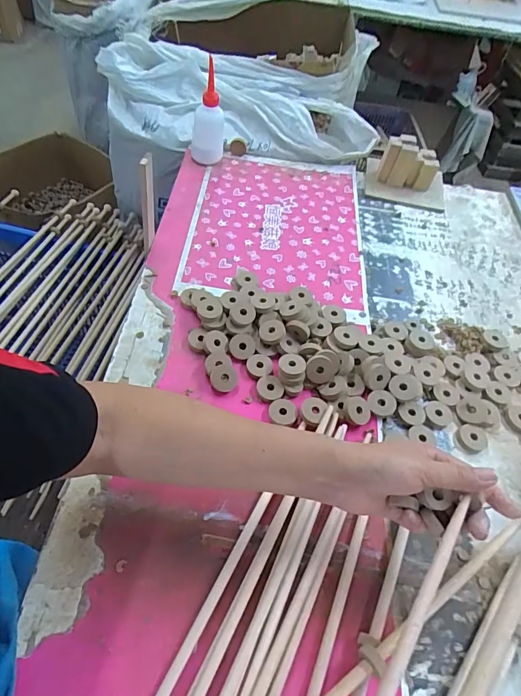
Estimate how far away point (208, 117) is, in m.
0.748
